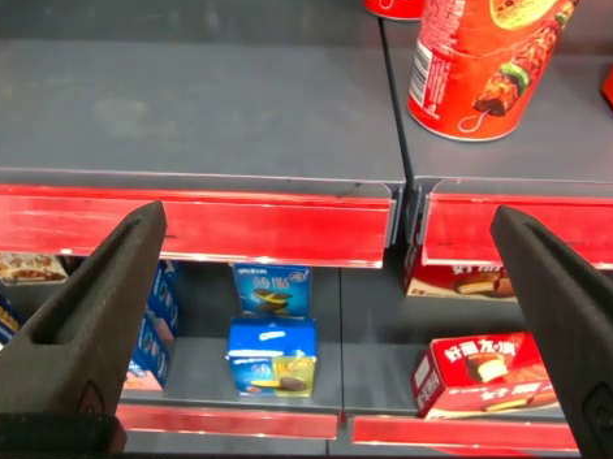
Say which is more distant from the camera: the point at (145, 414) or the point at (437, 135). Reply in plain English.

Looking at the point at (145, 414) and the point at (437, 135), the one further back is the point at (145, 414).

Depth to the red edge strip at (212, 220), please. I need it in mm. Reply in plain English.

The distance from the camera to the red edge strip at (212, 220) is 223 mm.

camera to the point at (358, 96) distance pls
I need it in mm. Reply in plain English.

The estimated depth of the point at (358, 96) from the camera is 268 mm.

